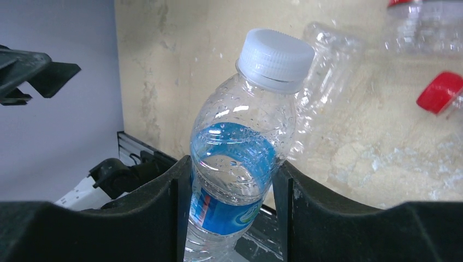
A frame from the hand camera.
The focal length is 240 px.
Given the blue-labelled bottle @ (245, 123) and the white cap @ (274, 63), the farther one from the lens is the blue-labelled bottle.
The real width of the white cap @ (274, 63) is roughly three centimetres.
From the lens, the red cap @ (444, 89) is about seventeen centimetres away.
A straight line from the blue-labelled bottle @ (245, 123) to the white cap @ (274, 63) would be three centimetres long.
